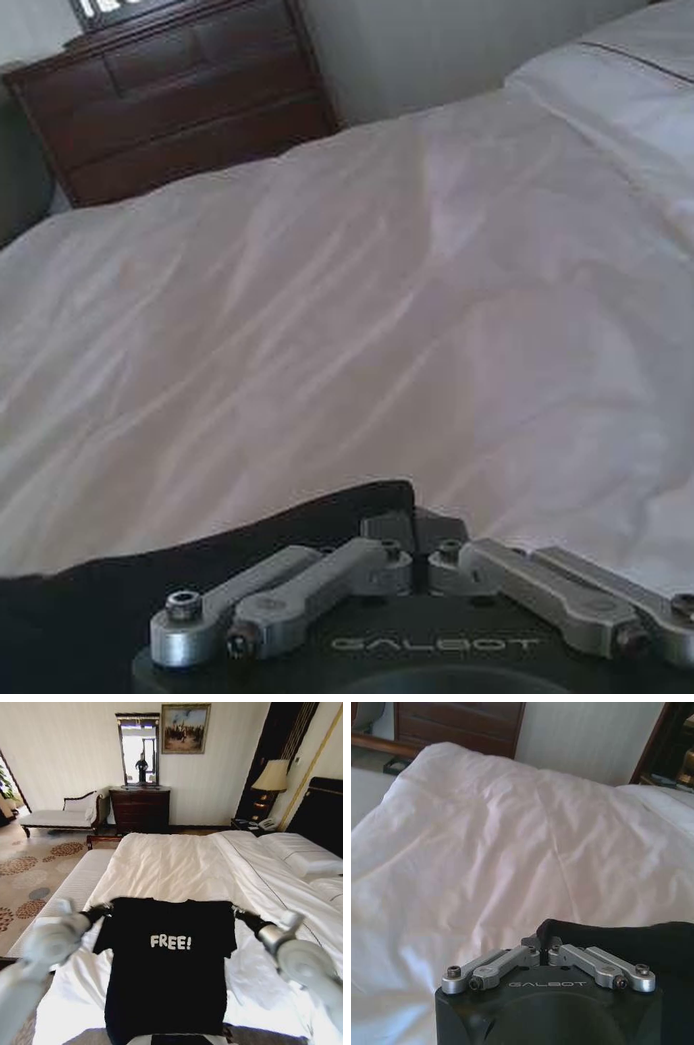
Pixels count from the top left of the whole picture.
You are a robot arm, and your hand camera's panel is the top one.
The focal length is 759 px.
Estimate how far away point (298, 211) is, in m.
1.141
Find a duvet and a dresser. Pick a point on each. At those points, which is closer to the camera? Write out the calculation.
Duvet: at (403, 314), depth ≈ 76.7 cm
Dresser: at (180, 82), depth ≈ 278.2 cm
Depths: 76.7 < 278.2
Closer: duvet
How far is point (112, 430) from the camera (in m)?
0.743
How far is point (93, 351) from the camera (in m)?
0.922
